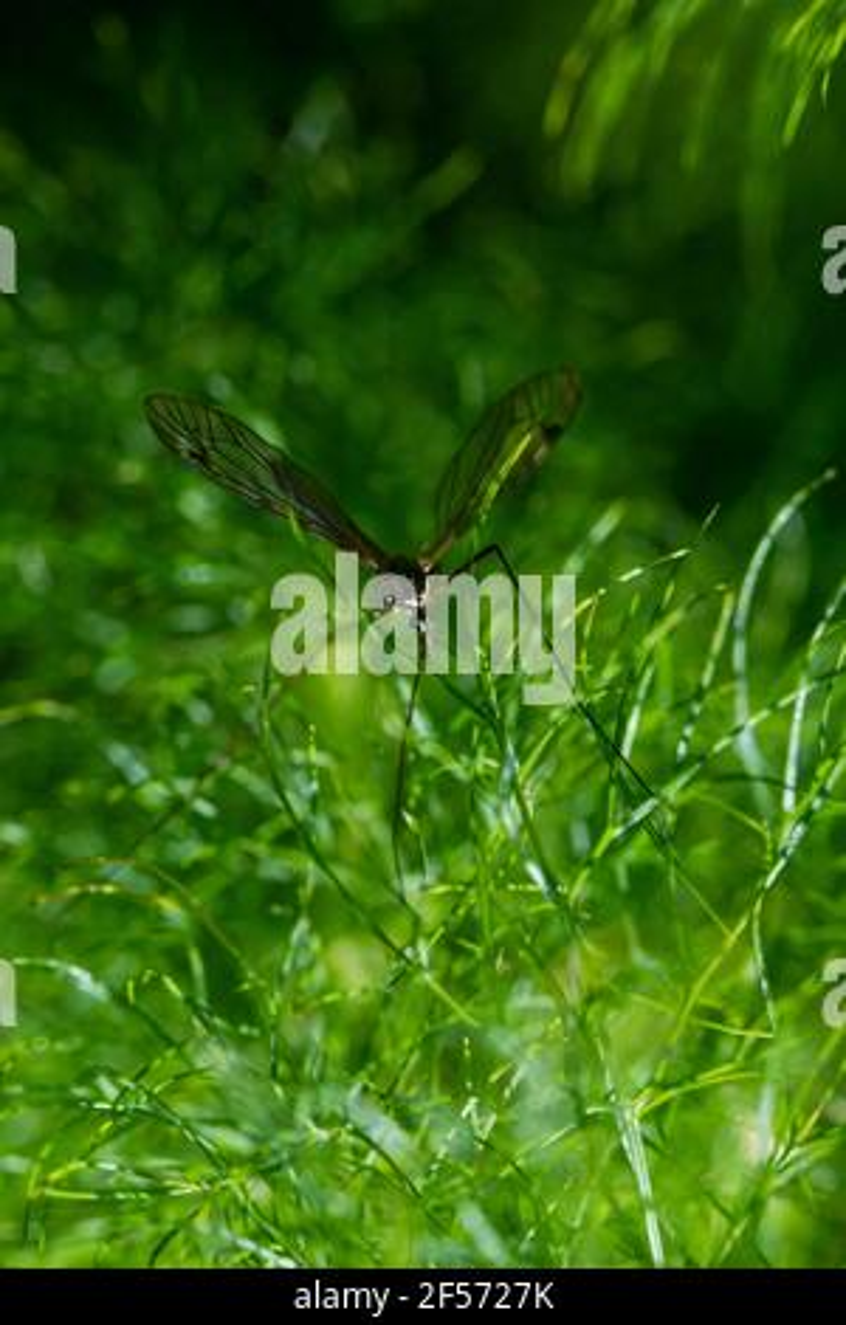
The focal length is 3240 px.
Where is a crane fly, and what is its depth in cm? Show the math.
Position in the image: (458, 491)
Edges: (148, 418), (650, 790)
Size in pixels = √((650 − 148)² + (790 − 418)²) = 625 px
Physical size ≈ 3.9 cm
Depth = focal length × physical size ÷ size in pixels = 3240 × 3.9 ÷ 625 = 20.2 cm
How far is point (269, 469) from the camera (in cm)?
19.3
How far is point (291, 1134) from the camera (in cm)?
21.1
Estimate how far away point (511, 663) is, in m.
0.207
